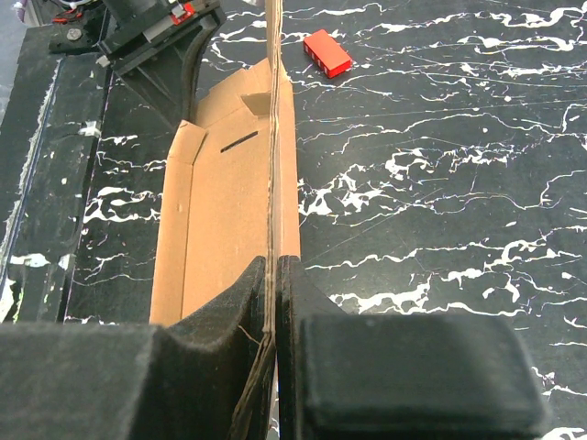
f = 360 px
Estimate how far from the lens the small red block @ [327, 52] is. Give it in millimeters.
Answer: 402 mm
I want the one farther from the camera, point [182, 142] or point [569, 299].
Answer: point [182, 142]
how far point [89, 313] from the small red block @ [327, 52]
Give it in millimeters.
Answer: 362 mm
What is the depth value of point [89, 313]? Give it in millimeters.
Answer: 326 mm
